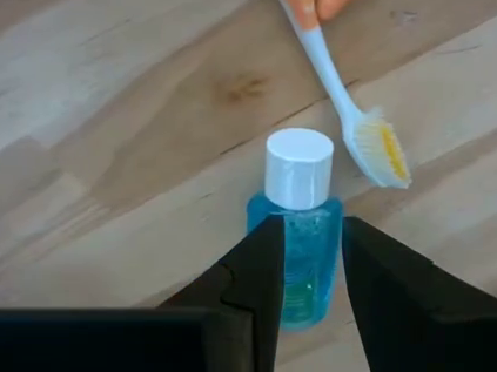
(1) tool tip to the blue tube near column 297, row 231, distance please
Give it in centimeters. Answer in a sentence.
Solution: From the fingertips, the distance to the blue tube near column 297, row 231 comes to 1.4 centimeters.
